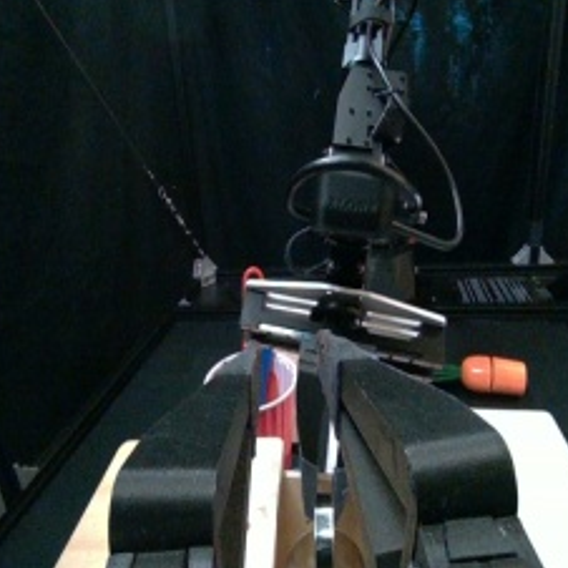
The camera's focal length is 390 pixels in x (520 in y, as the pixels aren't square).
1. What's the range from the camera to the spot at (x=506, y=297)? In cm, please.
72.7 centimeters
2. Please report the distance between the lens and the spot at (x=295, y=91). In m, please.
0.859 meters
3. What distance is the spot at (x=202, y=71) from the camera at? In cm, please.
87.7 centimeters
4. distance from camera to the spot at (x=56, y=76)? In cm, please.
53.3 centimeters
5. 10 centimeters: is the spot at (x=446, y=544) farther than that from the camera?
no
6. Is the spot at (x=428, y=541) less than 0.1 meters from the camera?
yes
